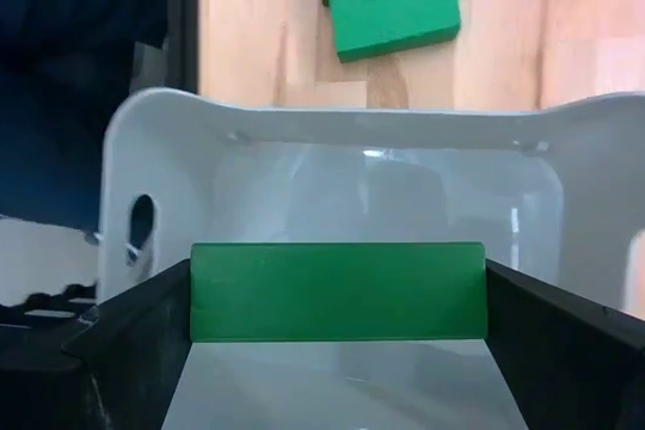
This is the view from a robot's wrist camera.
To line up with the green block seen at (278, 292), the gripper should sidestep left.
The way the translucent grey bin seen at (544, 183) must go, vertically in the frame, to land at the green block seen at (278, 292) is down.
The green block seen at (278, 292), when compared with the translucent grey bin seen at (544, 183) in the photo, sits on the left.
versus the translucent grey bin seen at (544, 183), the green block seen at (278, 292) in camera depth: closer
